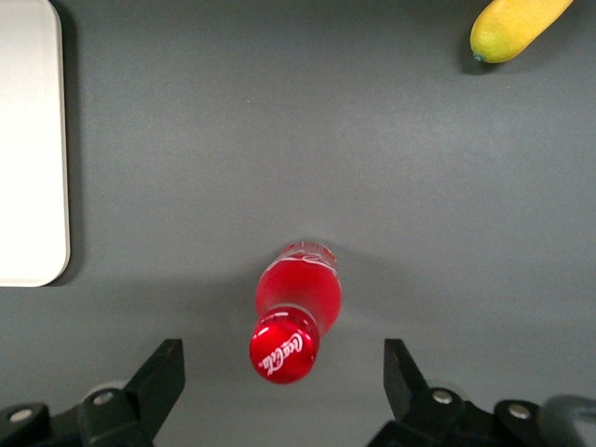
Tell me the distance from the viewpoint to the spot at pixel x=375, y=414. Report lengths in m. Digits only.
0.330
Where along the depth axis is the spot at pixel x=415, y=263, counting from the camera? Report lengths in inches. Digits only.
12.6
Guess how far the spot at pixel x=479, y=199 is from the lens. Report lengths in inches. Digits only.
12.4
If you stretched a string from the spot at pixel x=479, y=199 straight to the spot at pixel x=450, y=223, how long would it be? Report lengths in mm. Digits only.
33
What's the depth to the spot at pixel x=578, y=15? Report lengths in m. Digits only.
0.302
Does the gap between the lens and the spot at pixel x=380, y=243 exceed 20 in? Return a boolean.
False
